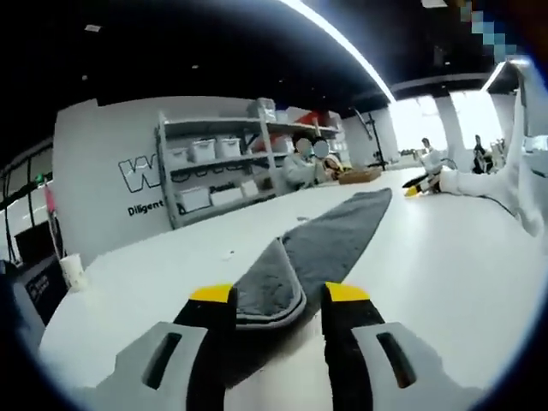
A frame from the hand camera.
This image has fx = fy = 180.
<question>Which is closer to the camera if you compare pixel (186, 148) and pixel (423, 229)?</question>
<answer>Pixel (423, 229).</answer>
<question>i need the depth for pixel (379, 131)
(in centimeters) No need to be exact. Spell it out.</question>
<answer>Five hundred thirty-two centimetres.</answer>
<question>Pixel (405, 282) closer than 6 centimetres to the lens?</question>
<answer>No.</answer>
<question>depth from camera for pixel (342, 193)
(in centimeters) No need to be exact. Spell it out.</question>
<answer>Eighty-seven centimetres.</answer>
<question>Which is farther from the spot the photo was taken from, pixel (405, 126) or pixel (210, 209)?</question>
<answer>Pixel (405, 126).</answer>
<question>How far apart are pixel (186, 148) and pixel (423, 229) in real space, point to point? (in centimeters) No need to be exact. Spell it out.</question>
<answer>Two hundred thirty-three centimetres.</answer>
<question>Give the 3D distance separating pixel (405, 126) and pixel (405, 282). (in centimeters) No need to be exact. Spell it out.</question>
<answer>Six hundred fifty-eight centimetres.</answer>
